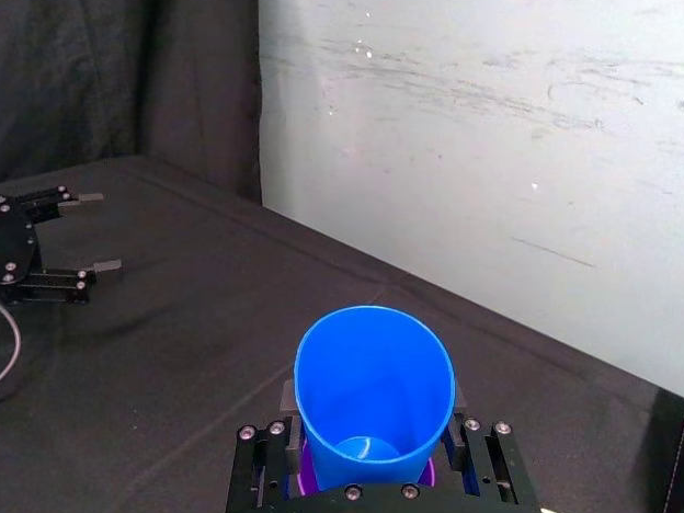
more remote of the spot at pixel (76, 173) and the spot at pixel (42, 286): The spot at pixel (76, 173)
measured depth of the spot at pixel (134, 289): 439 millimetres
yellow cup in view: No
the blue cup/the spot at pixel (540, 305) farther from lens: The spot at pixel (540, 305)
